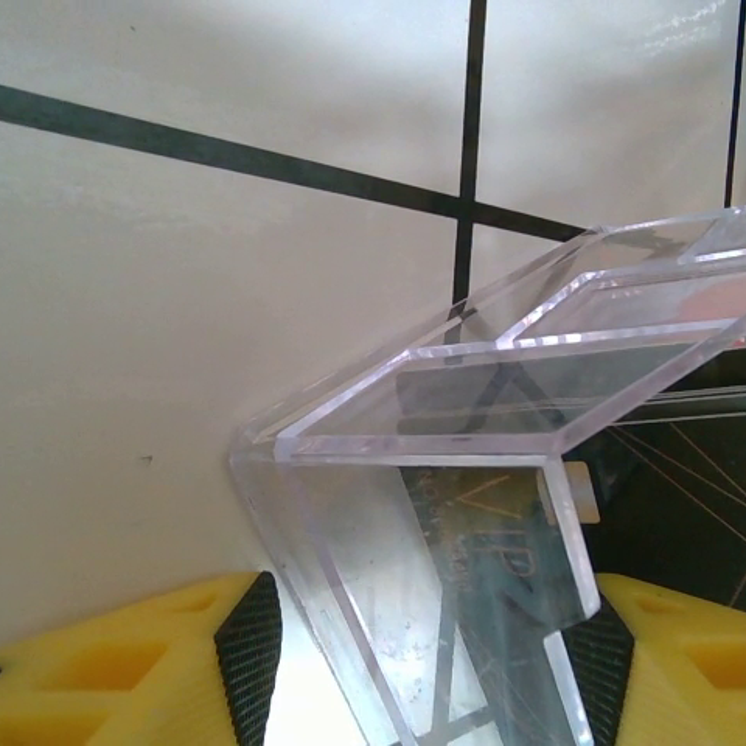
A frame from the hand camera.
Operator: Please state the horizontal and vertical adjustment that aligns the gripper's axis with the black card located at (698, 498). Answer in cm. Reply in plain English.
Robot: Lining up the fingers on the black card located at (698, 498) means moving them 3.7cm right and 2.0cm up.
